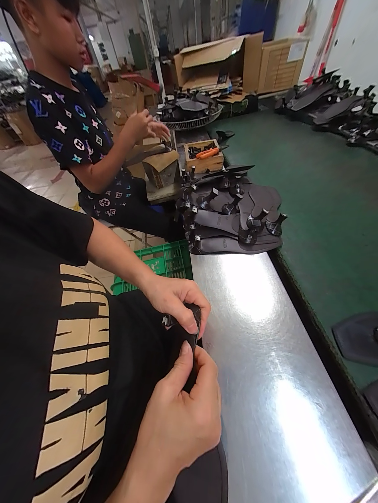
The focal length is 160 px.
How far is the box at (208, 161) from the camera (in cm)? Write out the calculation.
Edge pixels: (185, 160), (223, 155)
Physical size ~ 16.9 cm
Size in the image = sqrt((223 - 185)**2 + (160 - 155)**2) = 38 px
Depth = focal length * physical size / size in the image = 160 * 16.9 / 38 = 71.2 cm
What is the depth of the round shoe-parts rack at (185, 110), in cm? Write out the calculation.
Edge pixels: (156, 112), (222, 109)
Physical size ~ 40.7 cm
Size in the image = sqrt((222 - 156)**2 + (112 - 109)**2) = 66 px
Depth = focal length * physical size / size in the image = 160 * 40.7 / 66 = 98.7 cm
